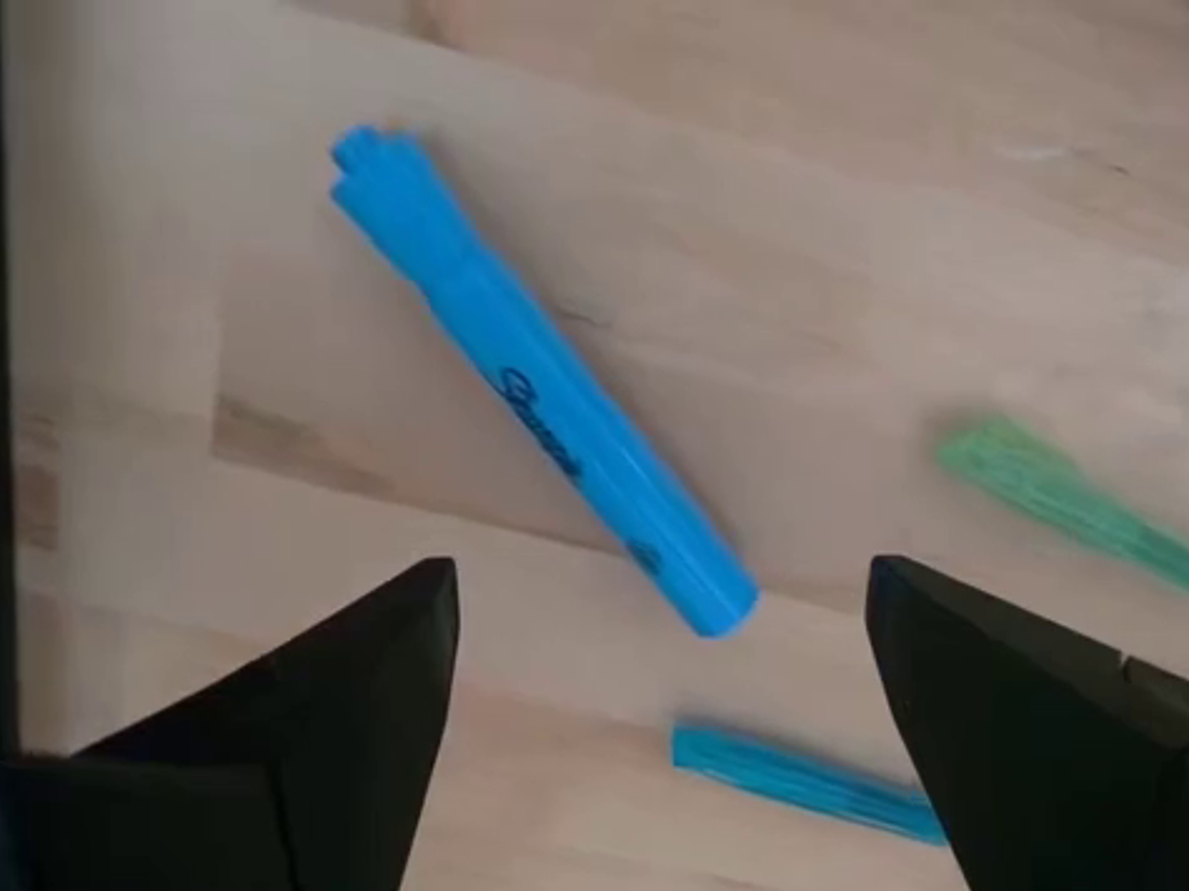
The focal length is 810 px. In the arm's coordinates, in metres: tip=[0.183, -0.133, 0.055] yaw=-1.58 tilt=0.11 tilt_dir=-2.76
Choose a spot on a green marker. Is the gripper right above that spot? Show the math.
Green marker: pixel (995, 454)
Where the gripper would land: (636, 427)
Error right in the picture ~ 0.078 m
Error up in the picture ~ -0.010 m
Picture right, in the arm's axes = (cos(yaw), sin(yaw)) = (cos(-1.58), sin(-1.58)) = (-0.009, -1.000)
Picture up, in the arm's axes = (-sin(yaw), cos(yaw)) = (1.000, -0.009)
Move = error right * picture right + error up * picture up = 0.078 * (-0.009, -1.000) + (-0.010) * (1.000, -0.009) = (-0.011, -0.078) m
Target = tip + move = (0.183, -0.133) + (-0.011, -0.078) = (0.172, -0.211) m
Length of the move = sqrt((-0.011)**2 + (-0.078)**2) = 0.079 m
Lined up (within 0.02 m)? 0.079 >= 0.02, so no
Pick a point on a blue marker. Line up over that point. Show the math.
Blue marker: pixel (394, 196)
Where the gripper would land: (636, 427)
Error right in the picture ~ -0.043 m
Error up in the picture ~ 0.046 m
Picture right, in the arm's axes = (cos(yaw), sin(yaw)) = (cos(-1.58), sin(-1.58)) = (-0.009, -1.000)
Picture up, in the arm's axes = (-sin(yaw), cos(yaw)) = (1.000, -0.009)
Move = error right * picture right + error up * picture up = -0.043 * (-0.009, -1.000) + 0.046 * (1.000, -0.009) = (0.046, 0.043) m
Target = tip + move = (0.183, -0.133) + (0.046, 0.043) = (0.229, -0.090) m
Length of the move = sqrt(0.046**2 + 0.043**2) = 0.063 m
Lined up to begin with (within 0.02 m)? 0.063 >= 0.02, so no
